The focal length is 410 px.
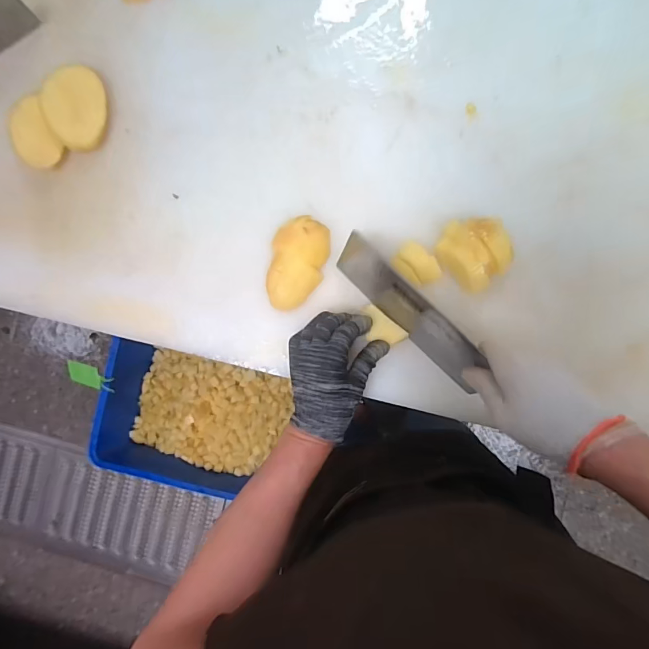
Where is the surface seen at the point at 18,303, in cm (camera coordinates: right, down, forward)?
(-36.2, -2.5, 48.0)

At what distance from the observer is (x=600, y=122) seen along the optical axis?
0.46m

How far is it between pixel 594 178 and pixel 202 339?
1.581ft

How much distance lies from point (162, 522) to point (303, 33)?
1475 millimetres

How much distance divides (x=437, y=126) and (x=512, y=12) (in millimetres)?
163

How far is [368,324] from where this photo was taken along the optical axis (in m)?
0.42

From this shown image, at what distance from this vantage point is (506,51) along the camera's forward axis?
471mm

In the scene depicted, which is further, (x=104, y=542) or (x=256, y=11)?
(x=104, y=542)

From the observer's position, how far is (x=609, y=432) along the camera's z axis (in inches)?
12.23

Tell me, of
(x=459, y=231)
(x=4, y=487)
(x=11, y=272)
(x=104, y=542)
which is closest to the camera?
(x=459, y=231)

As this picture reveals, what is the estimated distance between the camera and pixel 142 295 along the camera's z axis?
0.47 metres

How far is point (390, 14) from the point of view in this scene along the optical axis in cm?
48.0

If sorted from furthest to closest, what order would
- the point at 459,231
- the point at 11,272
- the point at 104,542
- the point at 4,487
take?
the point at 4,487 → the point at 104,542 → the point at 11,272 → the point at 459,231

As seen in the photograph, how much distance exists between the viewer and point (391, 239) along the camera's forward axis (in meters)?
0.47

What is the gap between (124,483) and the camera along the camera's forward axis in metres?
1.45

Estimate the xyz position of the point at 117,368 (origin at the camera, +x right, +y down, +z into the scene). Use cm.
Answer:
(-58.9, 12.6, 115.5)

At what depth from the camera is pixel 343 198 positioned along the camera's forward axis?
1.556 ft

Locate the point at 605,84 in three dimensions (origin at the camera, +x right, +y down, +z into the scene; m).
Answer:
(0.318, -0.272, 0.458)

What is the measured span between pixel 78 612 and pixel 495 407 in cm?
207.6

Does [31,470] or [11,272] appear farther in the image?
[31,470]

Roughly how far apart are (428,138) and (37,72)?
47.8cm

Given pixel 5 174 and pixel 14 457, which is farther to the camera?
pixel 14 457

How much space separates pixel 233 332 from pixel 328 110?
285mm
